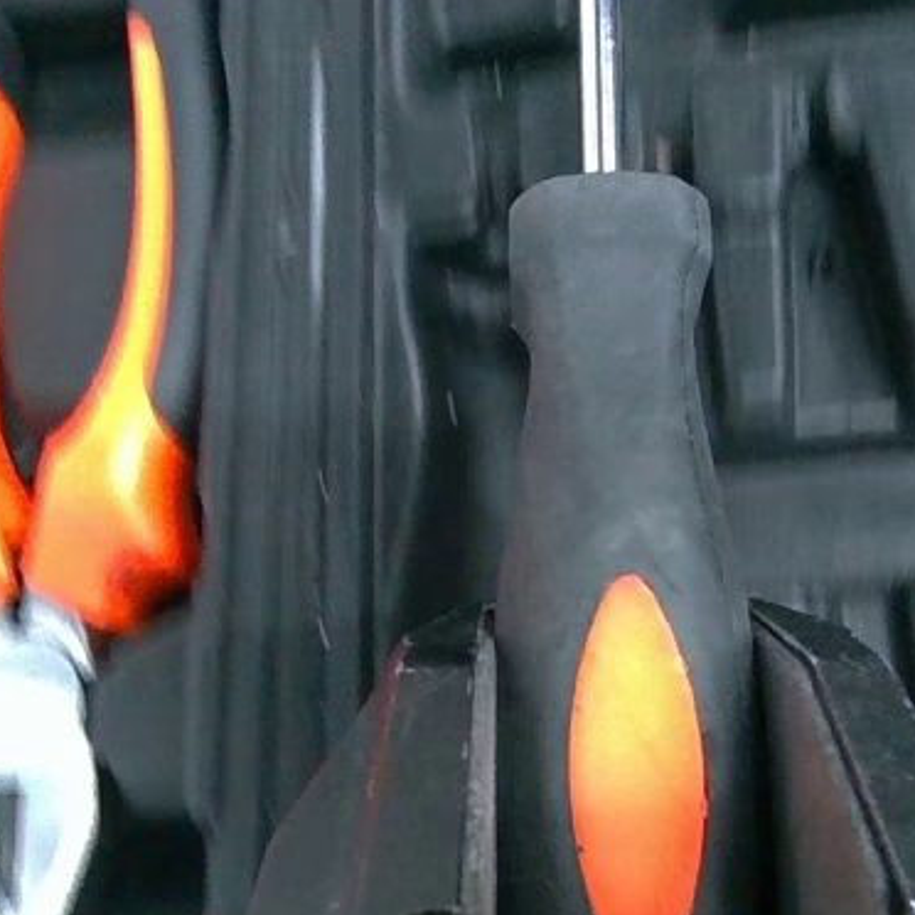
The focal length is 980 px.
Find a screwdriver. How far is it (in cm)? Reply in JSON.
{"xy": [630, 842], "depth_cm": 7.3}
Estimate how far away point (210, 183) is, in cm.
12.8
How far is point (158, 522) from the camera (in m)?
0.118
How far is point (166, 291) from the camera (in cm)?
12.5
